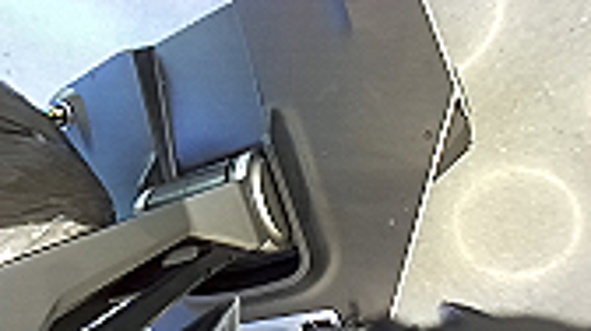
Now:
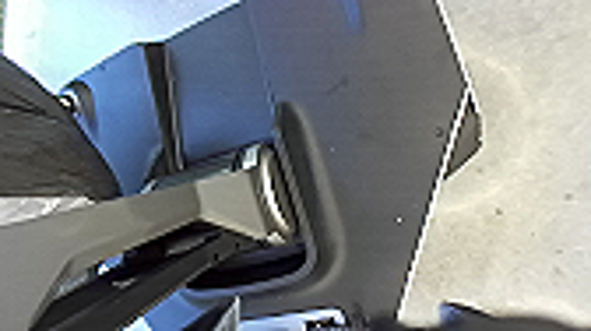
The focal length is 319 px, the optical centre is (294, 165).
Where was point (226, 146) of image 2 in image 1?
[220, 151]
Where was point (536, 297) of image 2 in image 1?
[530, 288]
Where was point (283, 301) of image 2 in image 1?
[279, 304]
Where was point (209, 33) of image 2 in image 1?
[199, 36]
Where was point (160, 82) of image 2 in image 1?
[150, 89]
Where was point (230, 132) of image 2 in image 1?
[223, 137]
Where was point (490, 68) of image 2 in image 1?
[482, 63]
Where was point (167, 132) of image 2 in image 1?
[160, 139]
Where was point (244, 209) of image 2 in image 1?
[236, 222]
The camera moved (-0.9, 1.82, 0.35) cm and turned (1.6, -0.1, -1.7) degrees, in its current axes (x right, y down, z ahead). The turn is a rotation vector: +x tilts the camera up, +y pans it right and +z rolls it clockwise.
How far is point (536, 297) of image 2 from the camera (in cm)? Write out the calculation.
Same point in image 1: (530, 288)
Lens distortion: small
With the camera's turn undone = (530, 288) rotated by (-1.6, 0.1, 1.7) degrees = (530, 306)
Parallax in y = 306 − 297 = 9 px, too small to triangulate
Depth by eye ≈ 59.3 cm
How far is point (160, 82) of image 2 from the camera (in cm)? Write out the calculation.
Same point in image 1: (150, 89)
Lens distortion: small
With the camera's turn undone = (150, 89) rotated by (-1.6, 0.1, 1.7) degrees = (154, 94)
Parallax in y = 94 − 82 = 12 px
Pixels from centre = 94 − 165 = -71 px
Depth = (focal length × move down − pixels from centre × move ahead) / parallax = (319 × 1.82 − (-71) × 0.35) / 12 = (580.58 − (-24.85)) / 12 = 605.43 / 12 = 50.5 cm
